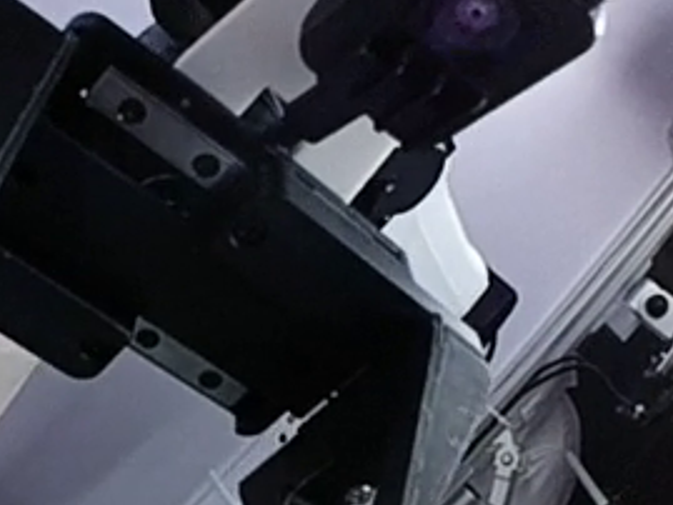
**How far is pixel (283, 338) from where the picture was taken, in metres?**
Depth: 0.192 metres.

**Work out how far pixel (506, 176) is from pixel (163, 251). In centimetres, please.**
Roughly 61.2 centimetres in a straight line.

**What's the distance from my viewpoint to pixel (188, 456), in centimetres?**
Close to 77.1 centimetres.

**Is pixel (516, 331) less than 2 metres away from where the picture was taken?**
Yes.

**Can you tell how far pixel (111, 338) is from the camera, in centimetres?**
About 18.0 centimetres.

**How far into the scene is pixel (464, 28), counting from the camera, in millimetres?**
Approximately 144 millimetres.

